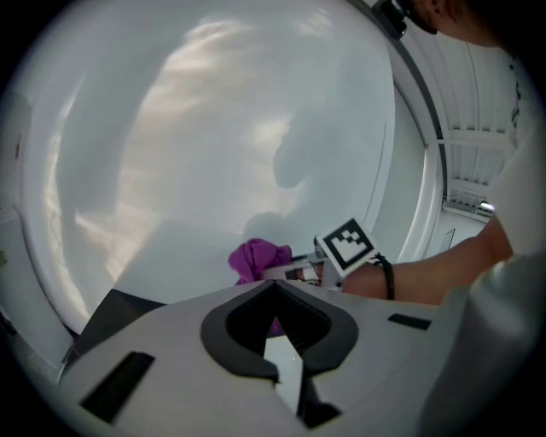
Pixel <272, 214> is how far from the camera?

The range from the camera to pixel <272, 214> is 302 mm.

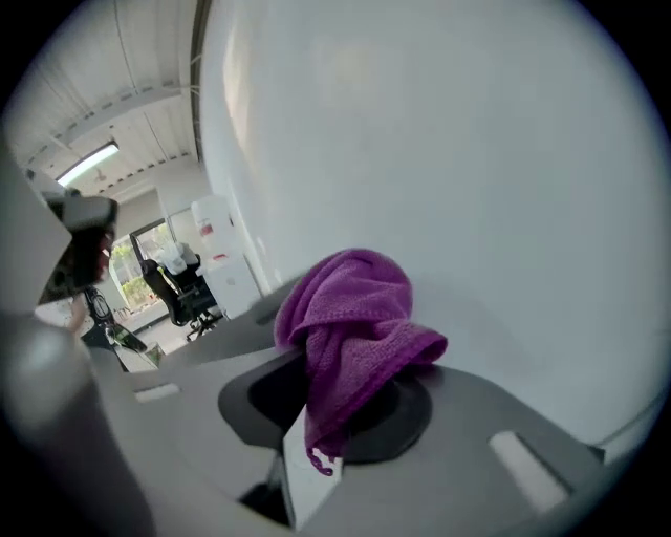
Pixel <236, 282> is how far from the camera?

The range from the camera to pixel <236, 282> is 1057 mm.

